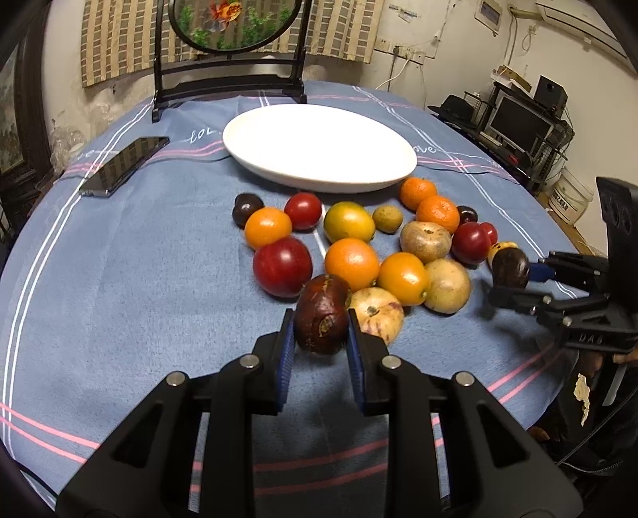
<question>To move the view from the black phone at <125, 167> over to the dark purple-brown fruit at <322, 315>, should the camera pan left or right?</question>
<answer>right</answer>
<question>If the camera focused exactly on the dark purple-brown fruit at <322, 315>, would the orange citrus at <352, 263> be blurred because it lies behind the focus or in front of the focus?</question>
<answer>behind the focus</answer>
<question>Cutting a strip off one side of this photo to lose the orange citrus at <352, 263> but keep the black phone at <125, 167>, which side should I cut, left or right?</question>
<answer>right</answer>
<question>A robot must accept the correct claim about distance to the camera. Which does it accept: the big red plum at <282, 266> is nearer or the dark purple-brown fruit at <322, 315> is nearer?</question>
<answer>the dark purple-brown fruit is nearer</answer>
